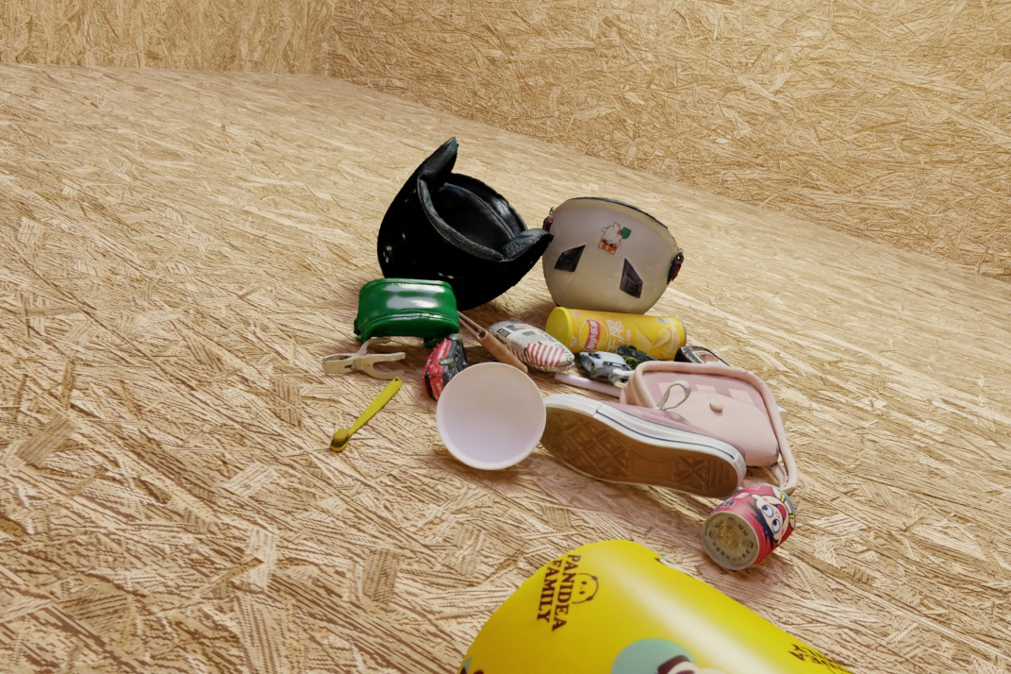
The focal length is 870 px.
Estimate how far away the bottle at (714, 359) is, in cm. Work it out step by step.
Edge pixels: (675, 355), (786, 412)
Actual size parallel to the image plane ≈ 18.2 cm
Size in pixels = sqrt((786 - 675)^2 + (412 - 355)^2) = 125 px
Depth = focal length * actual size / size in pixels = 870 * 18.2 / 125 = 126.7 cm
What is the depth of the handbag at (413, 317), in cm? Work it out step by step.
Edge pixels: (357, 310), (459, 317)
Actual size parallel to the image plane ≈ 13.6 cm
Size in pixels = sqrt((459 - 357)^2 + (317 - 310)^2) = 102 px
Depth = focal length * actual size / size in pixels = 870 * 13.6 / 102 = 116.0 cm
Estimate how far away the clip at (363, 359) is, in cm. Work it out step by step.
Edge pixels: (322, 365), (402, 372)
Actual size parallel to the image plane ≈ 10.2 cm
Size in pixels = sqrt((402 - 322)^2 + (372 - 365)^2) = 80 px
Depth = focal length * actual size / size in pixels = 870 * 10.2 / 80 = 110.9 cm
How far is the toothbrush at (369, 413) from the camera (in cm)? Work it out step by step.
Edge pixels: (399, 377), (331, 450)
Actual size parallel to the image plane ≈ 11.3 cm
Size in pixels = sqrt((399 - 331)^2 + (450 - 377)^2) = 100 px
Depth = focal length * actual size / size in pixels = 870 * 11.3 / 100 = 98.3 cm
